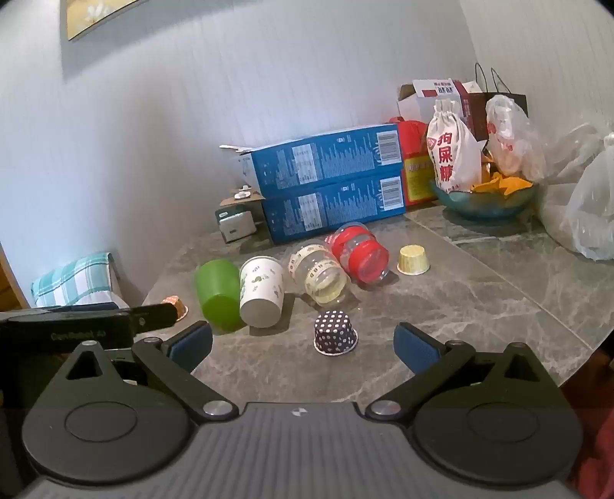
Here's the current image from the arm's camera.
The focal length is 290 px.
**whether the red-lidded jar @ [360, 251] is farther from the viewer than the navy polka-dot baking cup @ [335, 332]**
Yes

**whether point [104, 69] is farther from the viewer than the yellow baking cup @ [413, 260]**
Yes

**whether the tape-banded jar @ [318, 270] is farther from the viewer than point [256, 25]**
No

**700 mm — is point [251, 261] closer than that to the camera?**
Yes

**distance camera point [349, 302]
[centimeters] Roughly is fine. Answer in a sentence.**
Relative to the camera, point [349, 302] sits at a depth of 36 cm.

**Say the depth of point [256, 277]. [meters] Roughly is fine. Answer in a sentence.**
Point [256, 277] has a depth from the camera of 0.36 m.

